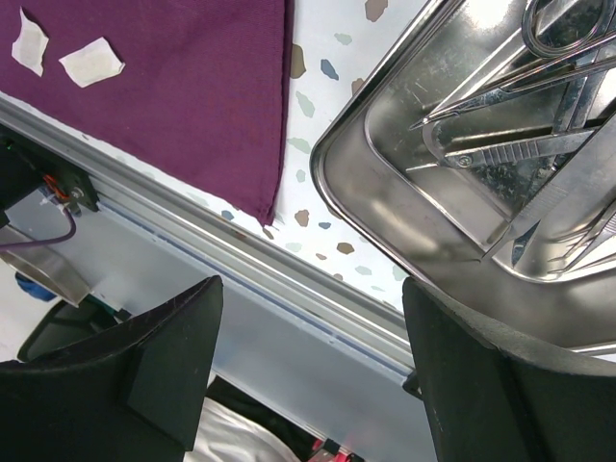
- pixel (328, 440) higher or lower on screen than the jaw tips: Lower.
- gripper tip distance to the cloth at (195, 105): 16 cm.
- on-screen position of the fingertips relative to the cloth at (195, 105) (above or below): Below.
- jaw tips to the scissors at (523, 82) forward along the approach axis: 6 cm.
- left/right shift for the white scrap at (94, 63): Left by 16 cm.
